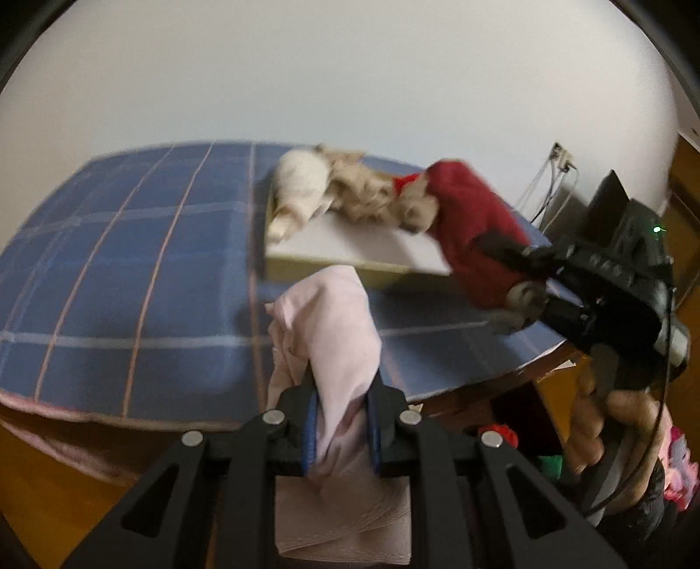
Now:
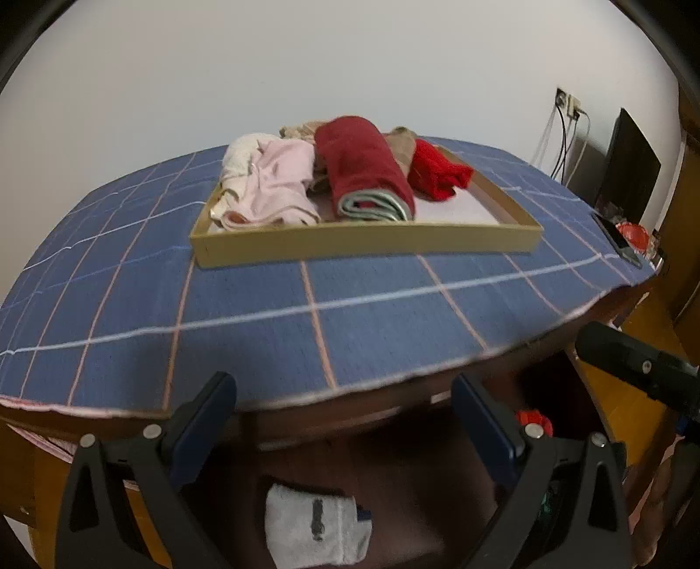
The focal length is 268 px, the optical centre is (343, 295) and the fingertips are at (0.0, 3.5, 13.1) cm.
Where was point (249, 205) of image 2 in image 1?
[311, 228]
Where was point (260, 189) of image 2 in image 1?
[320, 214]
